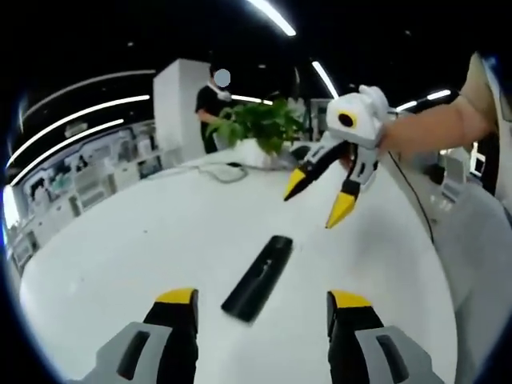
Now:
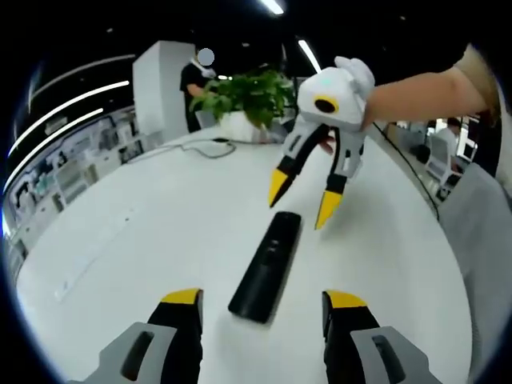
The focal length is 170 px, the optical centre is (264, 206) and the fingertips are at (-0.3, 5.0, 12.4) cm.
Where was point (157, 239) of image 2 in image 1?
[166, 251]
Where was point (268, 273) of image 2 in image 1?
[258, 284]
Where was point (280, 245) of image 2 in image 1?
[271, 264]
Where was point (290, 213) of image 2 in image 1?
[284, 237]
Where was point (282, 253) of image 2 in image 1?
[271, 270]
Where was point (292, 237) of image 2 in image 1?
[282, 257]
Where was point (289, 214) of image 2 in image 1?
[283, 239]
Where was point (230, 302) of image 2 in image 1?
[225, 304]
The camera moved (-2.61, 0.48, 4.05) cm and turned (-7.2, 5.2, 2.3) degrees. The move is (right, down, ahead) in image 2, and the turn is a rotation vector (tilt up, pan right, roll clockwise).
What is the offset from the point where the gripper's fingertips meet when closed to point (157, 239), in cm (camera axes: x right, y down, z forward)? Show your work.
Same point in image 1: (166, 251)
Lens distortion: too large to triangulate
Depth ≈ 21.2 cm
Right of the camera ≈ -15.9 cm
Down from the camera ≈ 4.9 cm
Offset = (right, down, depth) - fingertips = (-15.9, 4.9, 21.2) - (-0.3, 5.0, 12.4) = (-15.6, -0.1, 8.8) cm
Is that point where the fingertips would close? no
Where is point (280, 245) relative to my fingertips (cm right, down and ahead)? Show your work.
Same point in image 1: (271, 264)
Lens distortion: small
With the camera's turn undone = (271, 264) rotated by (7.2, -5.2, -2.3) degrees = (257, 241)
Disparity in x = 257 - 280 = -23 px
Pixels from centre = 257 - 264 = -7 px
Depth = (focal length × move right - pixels from centre × move ahead) / disparity = (170 × (-2.61) - (-7) × 4.05) / (-23) = (-443.7 - (-28.35)) / (-23) = -415.35 / (-23) = 18.1 cm
Right of the camera = (x - centre x) × depth / focal length = (280 - 264) × 18.1 / 170 = 1.7 cm
Down from the camera = (y - centre y) × depth / focal length = (245 - 206) × 18.1 / 170 = 4.2 cm
Offset = (right, down, depth) - fingertips = (1.7, 4.2, 18.1) - (-0.3, 5.0, 12.4) = (2.0, -0.8, 5.7) cm
Is that point where the fingertips would close? no
